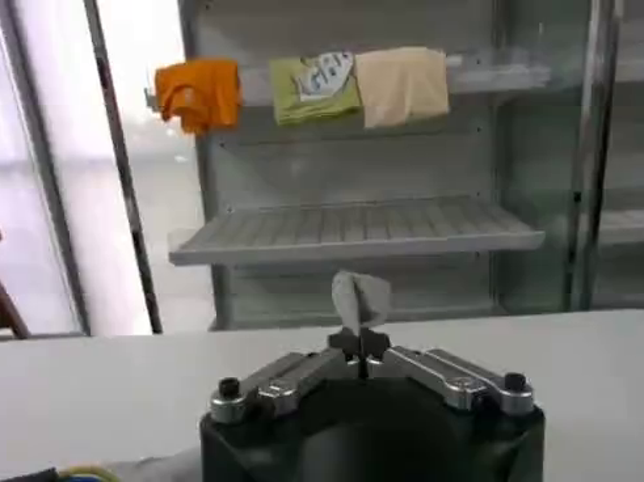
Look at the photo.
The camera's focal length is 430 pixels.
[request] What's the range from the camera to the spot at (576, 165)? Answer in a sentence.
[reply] The camera is 0.85m from the spot at (576, 165).
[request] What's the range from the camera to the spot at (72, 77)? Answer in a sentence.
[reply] The camera is 1.56m from the spot at (72, 77).
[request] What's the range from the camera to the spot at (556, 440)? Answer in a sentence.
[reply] The camera is 0.30m from the spot at (556, 440).
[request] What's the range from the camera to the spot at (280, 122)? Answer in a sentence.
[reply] The camera is 0.94m from the spot at (280, 122).
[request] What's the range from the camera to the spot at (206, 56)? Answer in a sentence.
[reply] The camera is 1.31m from the spot at (206, 56).
